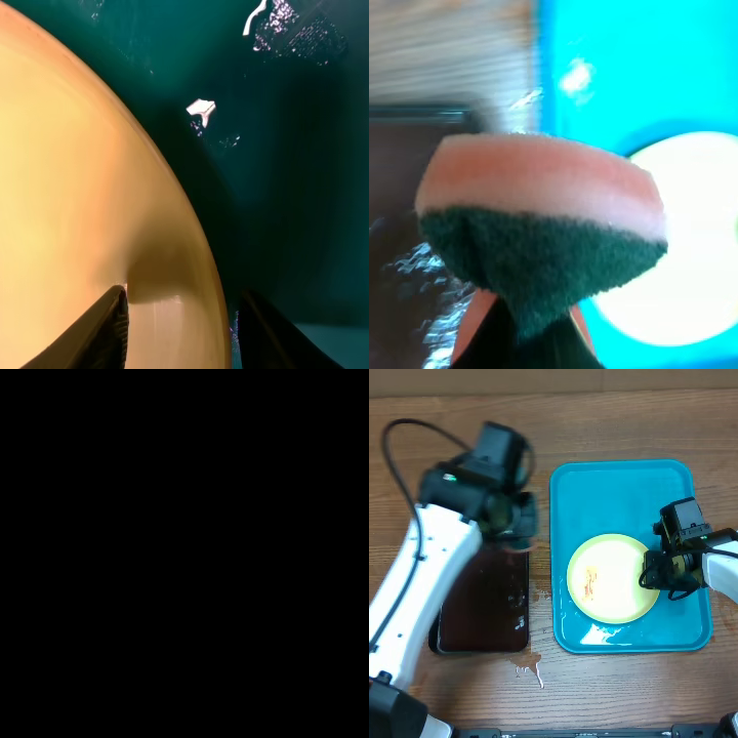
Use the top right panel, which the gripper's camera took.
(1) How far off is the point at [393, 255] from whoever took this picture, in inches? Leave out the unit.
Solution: 10.4
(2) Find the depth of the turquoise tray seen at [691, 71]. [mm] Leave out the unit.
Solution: 303
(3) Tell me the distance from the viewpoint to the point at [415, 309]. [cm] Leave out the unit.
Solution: 27.1
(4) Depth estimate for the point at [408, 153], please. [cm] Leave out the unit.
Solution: 25.6
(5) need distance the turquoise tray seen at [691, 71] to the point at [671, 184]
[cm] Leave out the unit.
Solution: 10.1
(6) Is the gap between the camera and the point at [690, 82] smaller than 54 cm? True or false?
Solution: true
